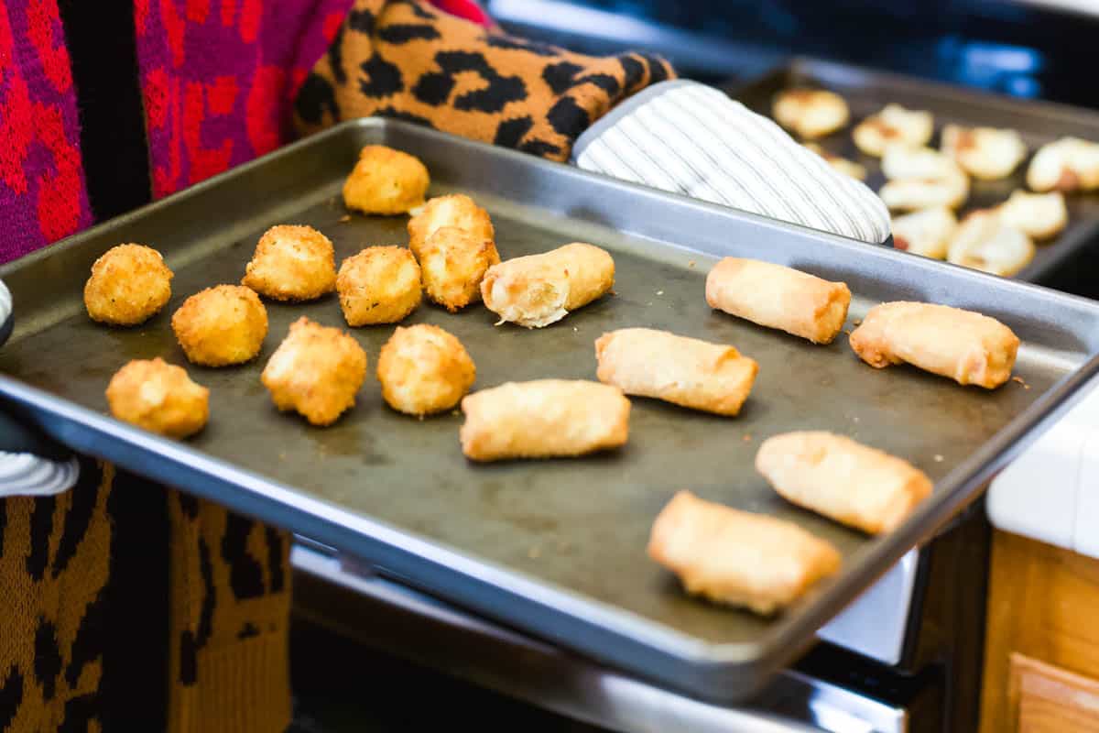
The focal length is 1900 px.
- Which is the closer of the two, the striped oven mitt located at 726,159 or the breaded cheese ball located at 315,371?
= breaded cheese ball
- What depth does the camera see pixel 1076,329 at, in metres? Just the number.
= 0.957
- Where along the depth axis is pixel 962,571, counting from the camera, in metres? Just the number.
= 1.111
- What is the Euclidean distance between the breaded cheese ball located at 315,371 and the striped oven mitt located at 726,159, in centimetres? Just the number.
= 31.6
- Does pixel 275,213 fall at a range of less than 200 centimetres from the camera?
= Yes
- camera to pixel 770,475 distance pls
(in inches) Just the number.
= 33.9
